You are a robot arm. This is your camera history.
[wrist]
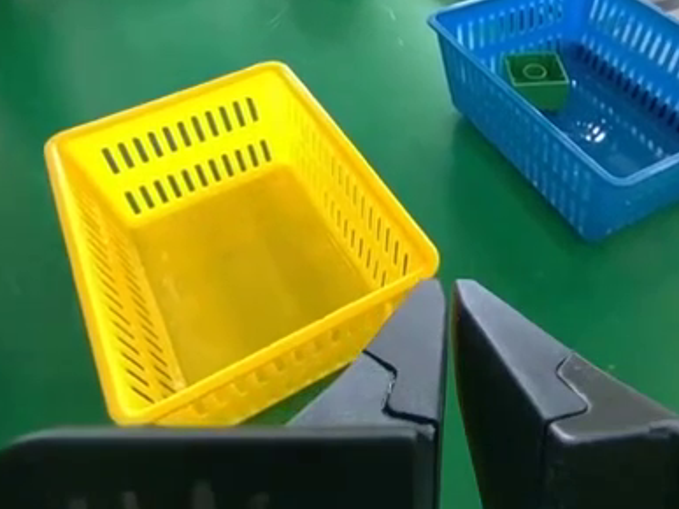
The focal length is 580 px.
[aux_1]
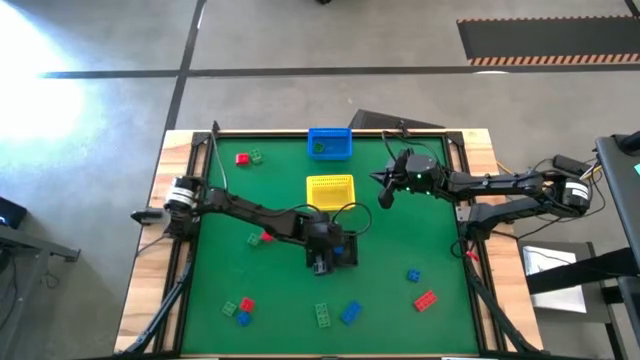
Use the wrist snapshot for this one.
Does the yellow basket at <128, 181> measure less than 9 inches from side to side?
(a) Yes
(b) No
a
